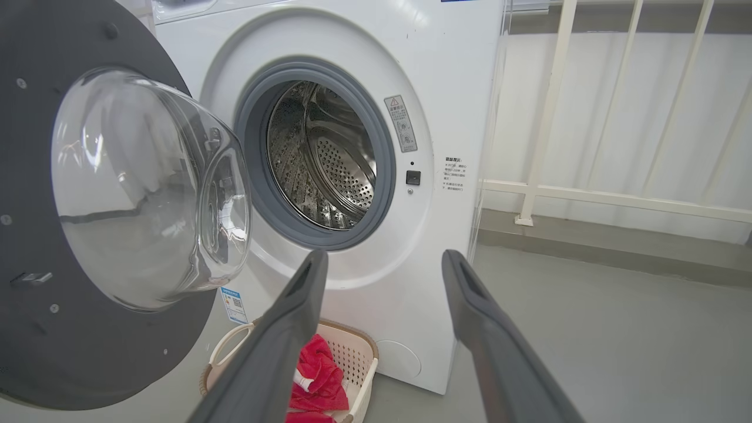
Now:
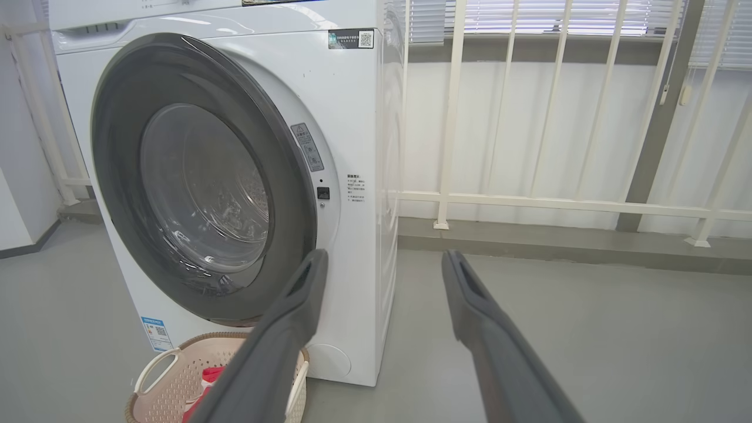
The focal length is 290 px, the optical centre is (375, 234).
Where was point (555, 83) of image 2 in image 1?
[692, 57]
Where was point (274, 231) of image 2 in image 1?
[356, 216]
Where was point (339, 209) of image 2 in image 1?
[430, 197]
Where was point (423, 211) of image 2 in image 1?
[504, 204]
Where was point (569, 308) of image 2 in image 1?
[683, 337]
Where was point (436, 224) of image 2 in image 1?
[518, 219]
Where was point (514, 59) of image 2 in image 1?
[640, 29]
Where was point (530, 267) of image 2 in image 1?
[632, 280]
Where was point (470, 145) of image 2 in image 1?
[569, 131]
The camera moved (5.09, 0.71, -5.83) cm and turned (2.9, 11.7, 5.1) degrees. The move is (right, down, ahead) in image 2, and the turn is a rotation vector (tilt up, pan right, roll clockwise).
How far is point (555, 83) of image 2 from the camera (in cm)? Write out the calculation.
Same point in image 1: (692, 57)
Lens distortion: too large to triangulate
Depth by eye ~ 114.2 cm
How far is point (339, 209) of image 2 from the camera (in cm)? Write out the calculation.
Same point in image 1: (430, 197)
Lens distortion: small
Corrected for the turn = (430, 197) rotated by (-2.9, -11.7, -5.1) degrees = (367, 210)
Disparity in x = 367 - 339 = 28 px
Pixels from centre = 367 - 375 = -8 px
Depth = (focal length * move right - pixels from centre * move ahead) / disparity = (290 * 5.09 - (-8) * (-5.83)) / 28 = (1476.1 - 46.64) / 28 = 1429.46 / 28 = 51.1 cm
